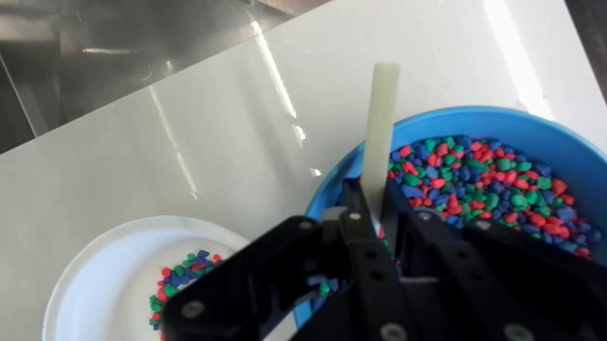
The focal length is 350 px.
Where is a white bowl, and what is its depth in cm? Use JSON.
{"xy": [95, 270], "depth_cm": 20.6}
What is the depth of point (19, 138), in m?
0.423
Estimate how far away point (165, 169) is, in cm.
24.7
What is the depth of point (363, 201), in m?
0.144
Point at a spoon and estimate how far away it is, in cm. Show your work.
Position in the image: (381, 109)
Endpoints: (365, 138), (391, 141)
Apparent span = sqrt((391 - 365)**2 + (141 - 138)**2) = 26 px
True span ~ 1.1 cm
Depth = focal length * true span / apparent span = 350 * 1.1 / 26 = 14.8 cm
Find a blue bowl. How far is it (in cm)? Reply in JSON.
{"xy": [478, 119], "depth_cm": 17.2}
